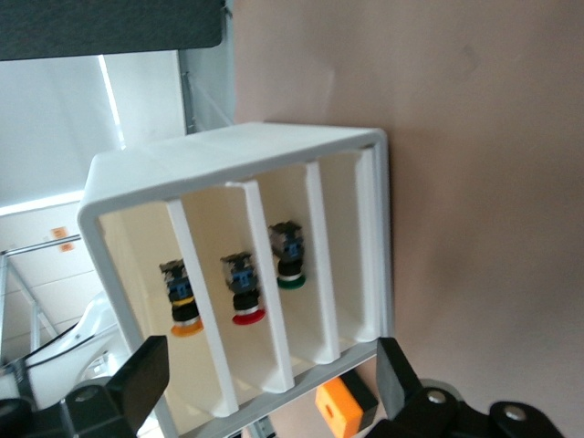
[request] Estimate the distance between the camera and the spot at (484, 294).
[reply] 31.6 cm
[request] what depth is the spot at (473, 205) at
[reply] 30.3 cm
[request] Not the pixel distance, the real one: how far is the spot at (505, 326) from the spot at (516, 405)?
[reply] 24.5 cm
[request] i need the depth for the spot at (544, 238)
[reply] 25.6 cm
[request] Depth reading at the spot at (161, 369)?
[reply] 14.5 cm
